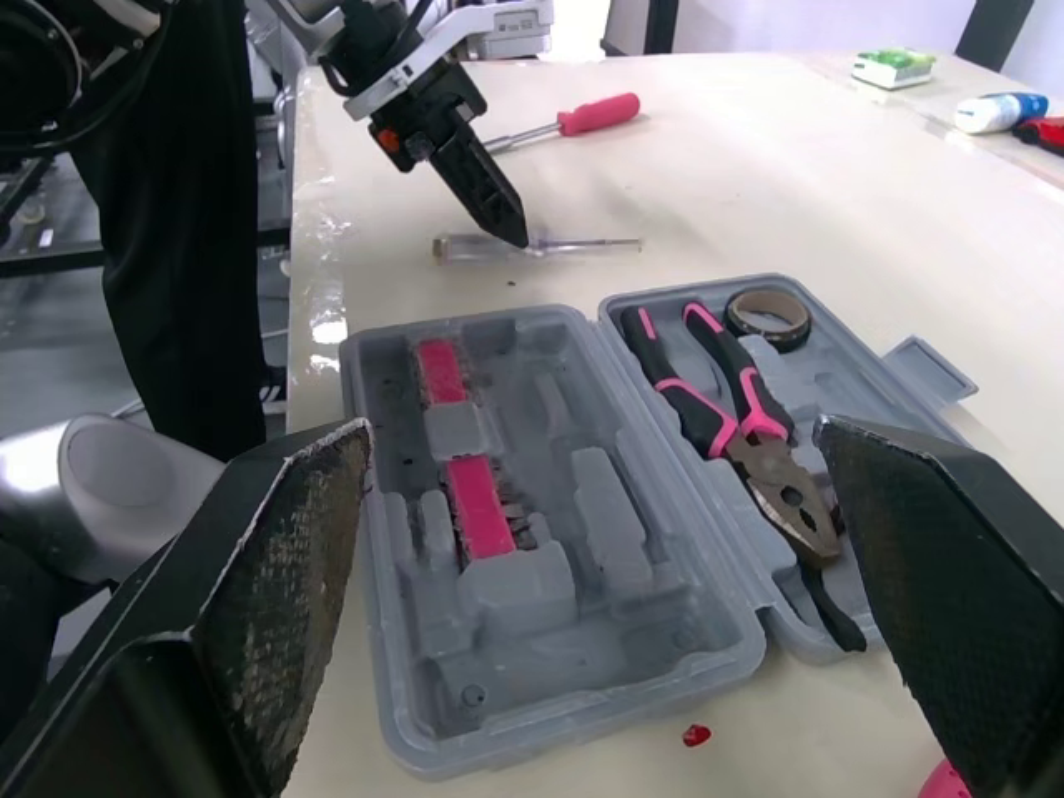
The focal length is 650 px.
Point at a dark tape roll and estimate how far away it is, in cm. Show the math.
Pixel: (755, 303)
Edge pixels: (728, 301), (811, 332)
Span in the image = √((811 - 728)² + (332 - 301)²) = 89 px
Real span ≈ 4.4 cm
Depth = focal length × real span / span in the image = 650 × 4.4 / 89 = 32.1 cm
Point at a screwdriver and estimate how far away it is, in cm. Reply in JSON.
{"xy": [610, 112], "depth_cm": 55.3}
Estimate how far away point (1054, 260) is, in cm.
43.4
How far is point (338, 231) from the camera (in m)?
0.421
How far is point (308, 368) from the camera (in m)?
0.314
